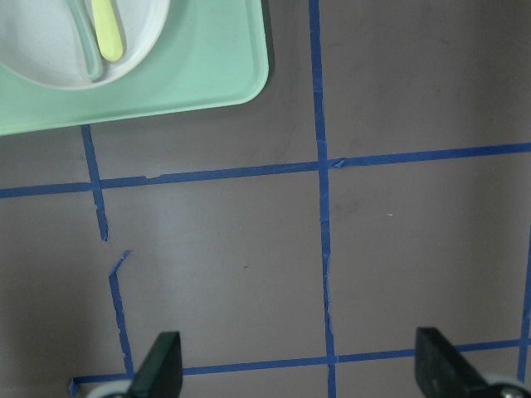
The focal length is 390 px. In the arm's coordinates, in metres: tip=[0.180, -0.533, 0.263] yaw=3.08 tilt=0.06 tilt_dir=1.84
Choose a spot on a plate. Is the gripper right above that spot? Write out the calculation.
Plate: pixel (39, 45)
Spot straight below the gripper: (275, 213)
Offset right in the image ≈ -0.227 m
Offset up in the image ≈ 0.175 m
Image right, in the arm's axes = (cos(yaw), sin(yaw)) = (cos(3.08), sin(3.08)) = (-0.998, 0.062)
Image up, in the arm's axes = (-sin(yaw), cos(yaw)) = (-0.062, -0.998)
Move = offset right × image right + offset up × image up = -0.227 × (-0.998, 0.062) + 0.175 × (-0.062, -0.998) = (0.216, -0.189) m
Goal = tip + move = (0.180, -0.533) + (0.216, -0.189) = (0.396, -0.722) m
Length of the move = √(0.216² + (-0.189)²) = 0.287 m
Lined up (within 0.02 m)? 0.287 ≥ 0.02, so no
